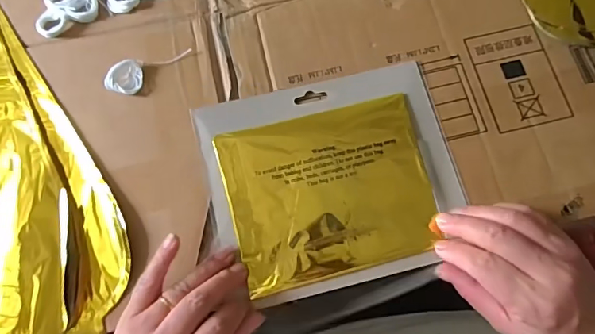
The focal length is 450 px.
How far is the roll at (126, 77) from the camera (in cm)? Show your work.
Edge pixels: (103, 79), (144, 79)
Actual size ≈ 3.4 cm
Size in the image = 144 - 103 = 41 px
Depth = focal length * actual size / size in the image = 450 * 3.4 / 41 = 37.3 cm
